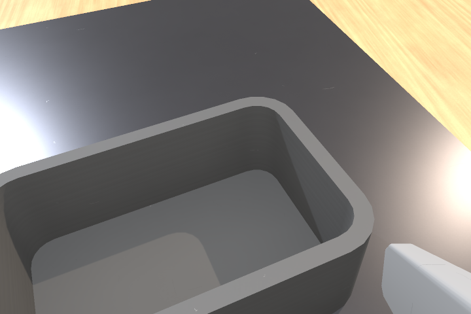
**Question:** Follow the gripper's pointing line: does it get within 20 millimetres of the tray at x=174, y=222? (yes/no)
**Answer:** no

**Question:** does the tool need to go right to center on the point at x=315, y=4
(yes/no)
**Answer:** yes

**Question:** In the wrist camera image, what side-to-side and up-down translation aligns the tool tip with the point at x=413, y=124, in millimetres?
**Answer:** 128 millimetres right, 13 millimetres up

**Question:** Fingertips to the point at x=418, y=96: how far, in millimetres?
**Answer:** about 234 millimetres

